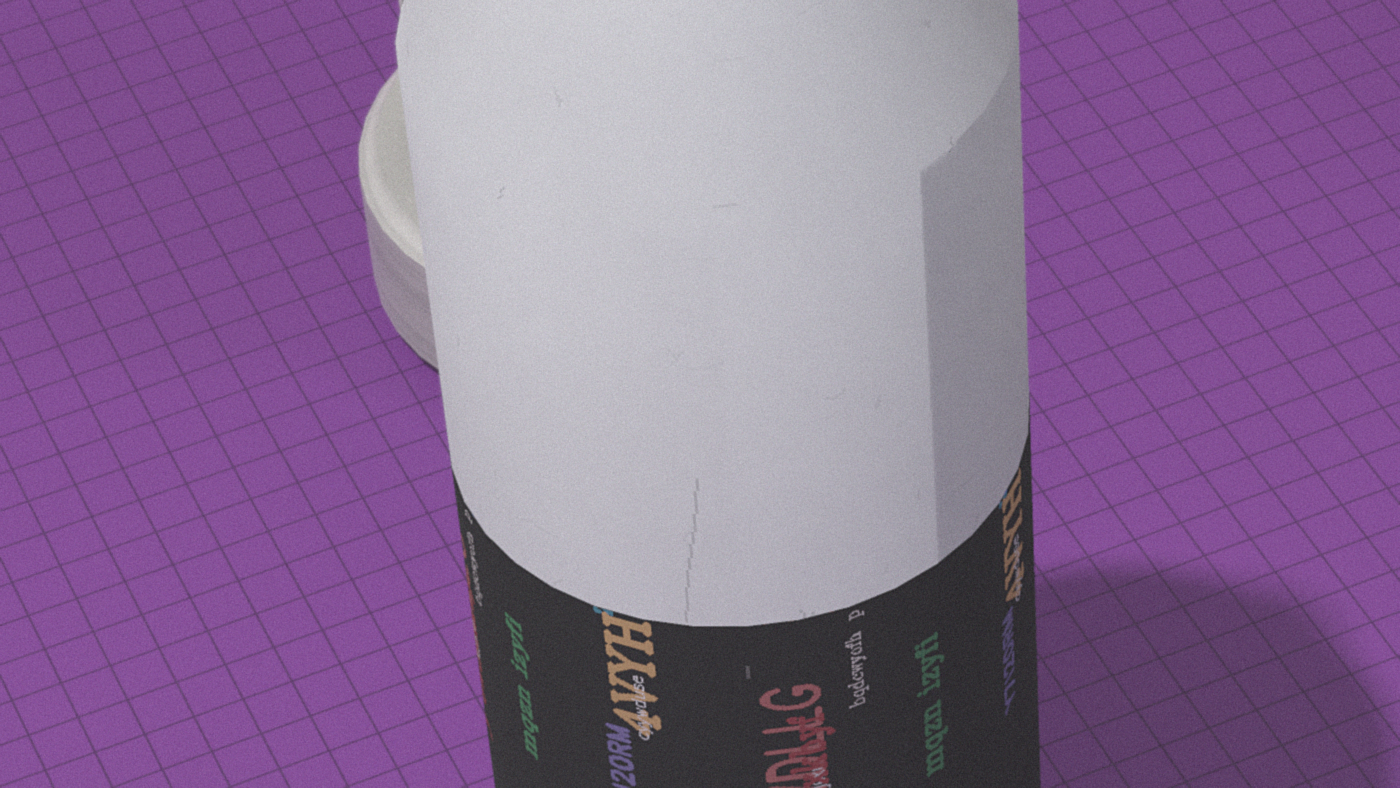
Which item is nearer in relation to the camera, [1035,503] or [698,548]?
[698,548]

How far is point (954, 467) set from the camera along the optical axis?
772 millimetres

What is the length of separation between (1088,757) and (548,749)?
174 millimetres

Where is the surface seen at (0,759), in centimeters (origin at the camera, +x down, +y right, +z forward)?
(6.7, -12.8, 97.5)

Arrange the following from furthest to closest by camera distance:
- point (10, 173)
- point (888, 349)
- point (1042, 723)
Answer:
1. point (10, 173)
2. point (1042, 723)
3. point (888, 349)

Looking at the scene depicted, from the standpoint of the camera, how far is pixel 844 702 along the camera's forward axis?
78.9 cm

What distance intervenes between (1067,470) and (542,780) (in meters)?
0.218

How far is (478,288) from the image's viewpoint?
0.749 metres

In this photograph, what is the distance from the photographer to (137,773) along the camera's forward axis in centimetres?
97.1

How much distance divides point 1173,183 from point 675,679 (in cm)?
31.2

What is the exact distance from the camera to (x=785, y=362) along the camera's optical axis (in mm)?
739

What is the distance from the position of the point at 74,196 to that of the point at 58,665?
0.430 ft

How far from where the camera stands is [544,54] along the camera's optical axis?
0.720 m

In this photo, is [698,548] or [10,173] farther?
[10,173]

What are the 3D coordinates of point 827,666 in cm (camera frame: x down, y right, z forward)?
(4.0, 1.9, 78.3)

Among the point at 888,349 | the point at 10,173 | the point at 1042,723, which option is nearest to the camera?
the point at 888,349

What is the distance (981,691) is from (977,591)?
0.072 ft

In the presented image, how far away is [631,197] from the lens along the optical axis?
28.36 inches

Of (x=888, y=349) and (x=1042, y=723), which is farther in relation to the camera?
(x=1042, y=723)

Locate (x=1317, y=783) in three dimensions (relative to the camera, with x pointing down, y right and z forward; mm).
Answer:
(70, 110, 951)

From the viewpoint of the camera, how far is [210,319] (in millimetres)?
1057

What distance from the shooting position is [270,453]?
40.49 inches

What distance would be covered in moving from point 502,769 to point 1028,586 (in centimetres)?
8.9
